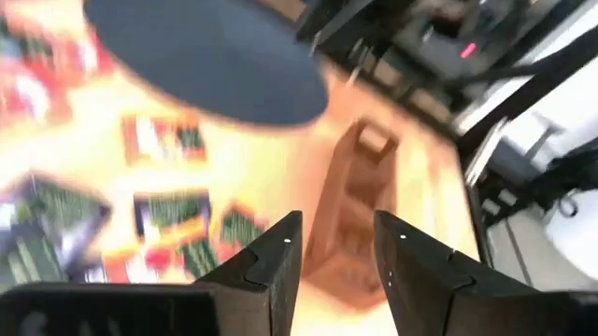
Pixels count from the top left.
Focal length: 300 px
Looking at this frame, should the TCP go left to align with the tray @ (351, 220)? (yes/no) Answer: No.
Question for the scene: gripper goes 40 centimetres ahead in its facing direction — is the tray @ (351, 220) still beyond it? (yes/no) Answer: No.
